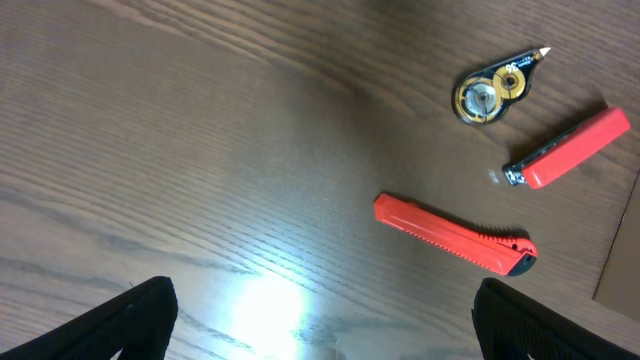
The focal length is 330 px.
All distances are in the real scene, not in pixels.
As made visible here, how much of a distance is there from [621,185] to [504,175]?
110 mm

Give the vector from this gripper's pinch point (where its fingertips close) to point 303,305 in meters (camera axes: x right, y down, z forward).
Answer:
(-0.016, 0.080, 0.201)

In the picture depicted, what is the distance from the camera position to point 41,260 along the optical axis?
0.961ft

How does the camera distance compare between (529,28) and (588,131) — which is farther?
(529,28)

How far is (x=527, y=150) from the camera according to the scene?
0.967 ft

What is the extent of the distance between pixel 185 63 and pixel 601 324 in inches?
17.77

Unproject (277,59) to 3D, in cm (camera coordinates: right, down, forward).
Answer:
(-4.0, -10.9, 29.2)

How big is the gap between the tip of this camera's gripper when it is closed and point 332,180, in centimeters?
20.2

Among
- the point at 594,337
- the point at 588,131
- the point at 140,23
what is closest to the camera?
the point at 594,337

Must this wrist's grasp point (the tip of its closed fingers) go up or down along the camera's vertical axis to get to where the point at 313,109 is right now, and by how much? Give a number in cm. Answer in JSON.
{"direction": "up", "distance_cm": 9.8}

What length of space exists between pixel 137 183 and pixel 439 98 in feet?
0.933

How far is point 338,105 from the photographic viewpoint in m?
0.293

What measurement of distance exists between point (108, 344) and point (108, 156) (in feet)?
0.901

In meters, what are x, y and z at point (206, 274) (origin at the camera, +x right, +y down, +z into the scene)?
(-0.105, 0.086, 0.295)

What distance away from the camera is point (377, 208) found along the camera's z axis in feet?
0.947

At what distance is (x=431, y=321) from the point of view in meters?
0.297

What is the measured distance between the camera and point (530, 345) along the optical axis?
2.78 inches

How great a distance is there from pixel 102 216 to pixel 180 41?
17.4cm

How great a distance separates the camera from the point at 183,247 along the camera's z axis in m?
0.294

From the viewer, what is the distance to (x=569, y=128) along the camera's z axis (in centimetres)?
29.5

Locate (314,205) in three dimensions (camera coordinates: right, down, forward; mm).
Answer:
(-7, 23, 294)

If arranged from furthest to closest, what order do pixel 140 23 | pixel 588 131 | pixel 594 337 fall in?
1. pixel 140 23
2. pixel 588 131
3. pixel 594 337

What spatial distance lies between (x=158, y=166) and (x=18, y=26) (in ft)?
0.581

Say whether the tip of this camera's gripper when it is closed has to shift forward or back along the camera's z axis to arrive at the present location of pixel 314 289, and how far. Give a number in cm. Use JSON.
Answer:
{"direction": "forward", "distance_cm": 20.0}

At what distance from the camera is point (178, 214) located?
0.963ft

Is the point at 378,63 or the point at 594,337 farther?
the point at 378,63
